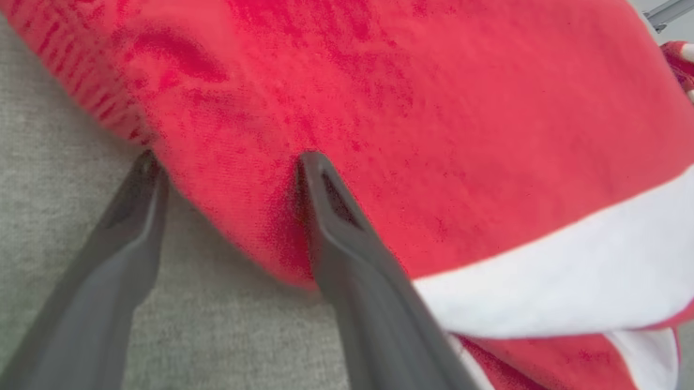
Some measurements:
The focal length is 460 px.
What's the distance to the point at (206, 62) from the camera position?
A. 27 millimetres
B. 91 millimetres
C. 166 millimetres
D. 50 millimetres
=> B
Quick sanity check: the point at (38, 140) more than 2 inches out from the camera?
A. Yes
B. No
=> A
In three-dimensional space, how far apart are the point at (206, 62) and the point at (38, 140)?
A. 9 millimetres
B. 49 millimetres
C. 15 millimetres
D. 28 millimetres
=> B
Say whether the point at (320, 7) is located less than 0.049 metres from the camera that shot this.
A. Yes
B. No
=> B
